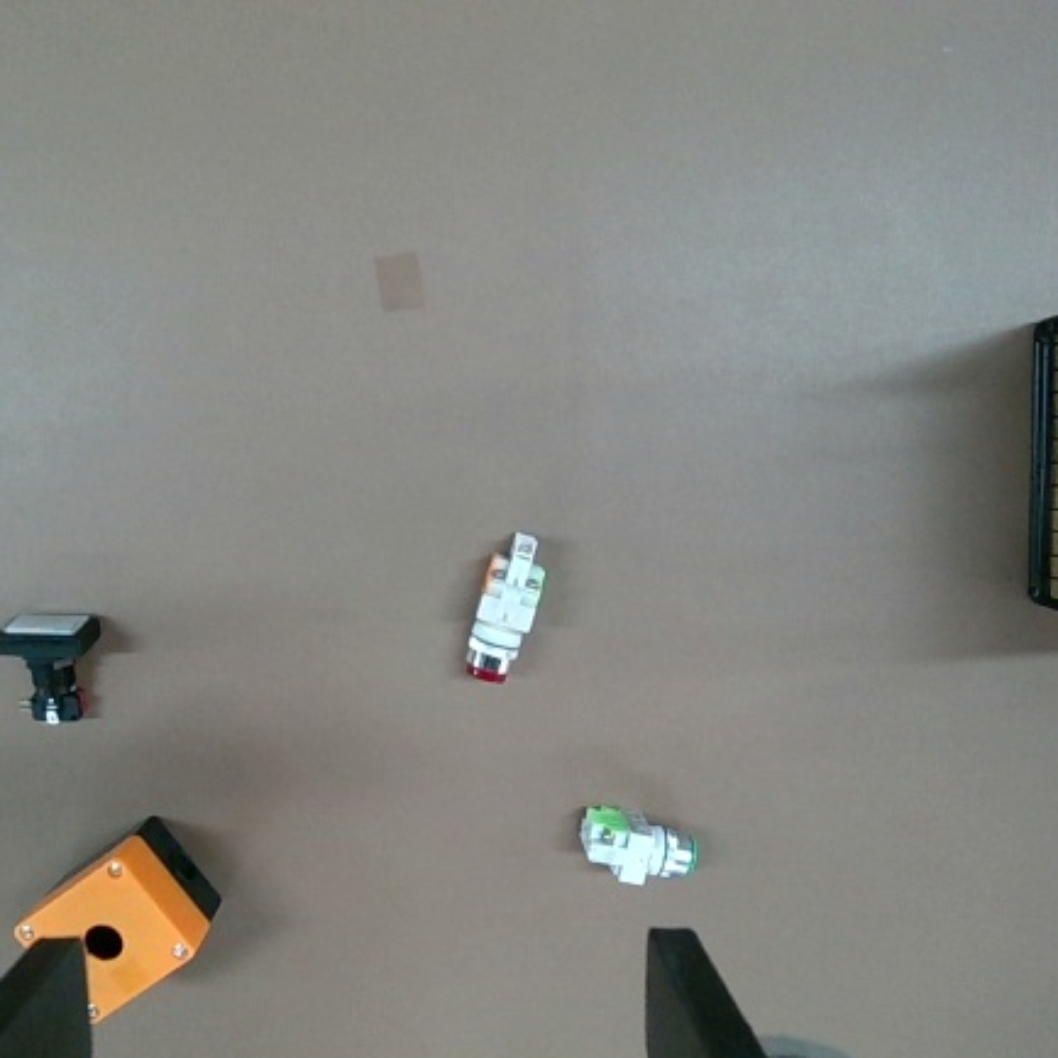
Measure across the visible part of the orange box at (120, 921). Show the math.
Actual size ≈ 7.5 cm
Edge pixels: (81, 870), (165, 978)
Size in the image = sqrt((165 - 81)^2 + (978 - 870)^2) = 137 px
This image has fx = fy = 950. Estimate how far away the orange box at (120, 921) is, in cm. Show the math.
Distance from the camera = focal length * actual size / size in the image = 950 * 7.5 / 137 = 52.0 cm
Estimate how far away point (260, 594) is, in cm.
54.8
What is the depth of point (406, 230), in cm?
51.1
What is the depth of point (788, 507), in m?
0.532
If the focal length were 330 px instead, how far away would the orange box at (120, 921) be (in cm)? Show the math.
Distance from the camera = focal length * actual size / size in the image = 330 * 7.5 / 137 = 18.1 cm
